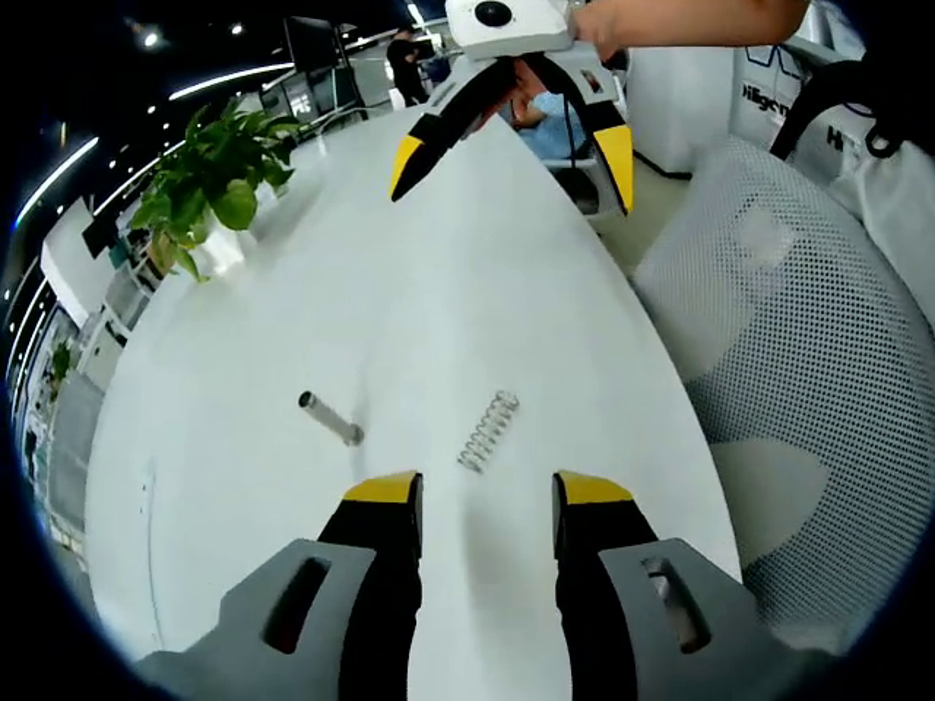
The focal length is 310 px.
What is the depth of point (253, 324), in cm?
30.0
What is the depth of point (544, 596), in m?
0.122
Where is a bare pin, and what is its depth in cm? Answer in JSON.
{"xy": [332, 418], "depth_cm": 16.9}
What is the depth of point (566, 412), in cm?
18.7
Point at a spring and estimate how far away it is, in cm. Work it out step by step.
Position in the image: (490, 430)
Edge pixels: (467, 469), (511, 393)
Size in the image = √((511 − 467)² + (469 − 393)²) = 88 px
Real size ≈ 5.6 cm
Depth = focal length × real size ÷ size in the image = 310 × 5.6 ÷ 88 = 19.7 cm
